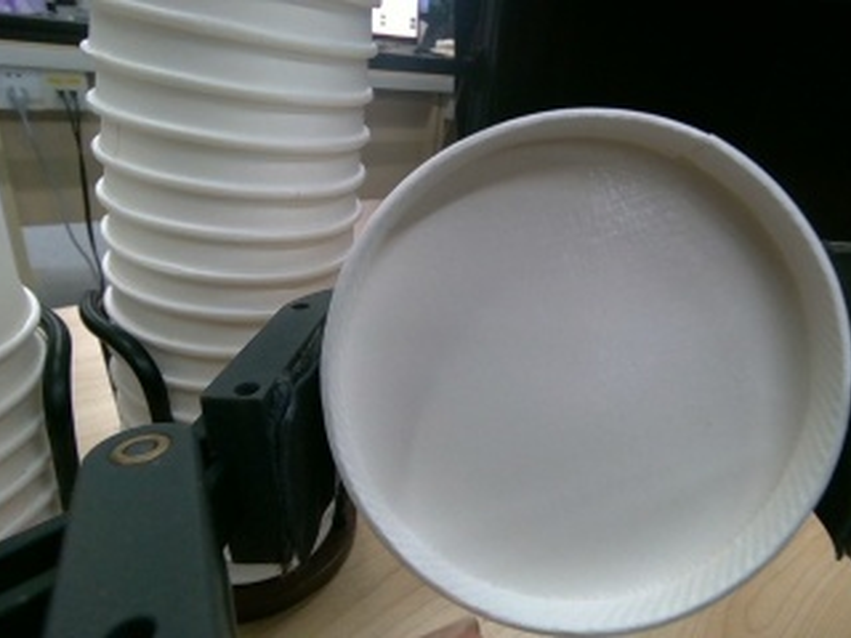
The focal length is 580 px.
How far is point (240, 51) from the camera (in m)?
0.15
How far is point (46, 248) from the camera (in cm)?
150.6
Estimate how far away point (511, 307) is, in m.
0.08
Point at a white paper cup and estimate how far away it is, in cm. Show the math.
Position in the image: (586, 360)
Opposite edges: (323, 372), (849, 372)
Size in pixels = 849 - 323 = 526 px
Actual size ≈ 6.9 cm
Distance from the camera = focal length * actual size / size in pixels = 580 * 6.9 / 526 = 7.6 cm
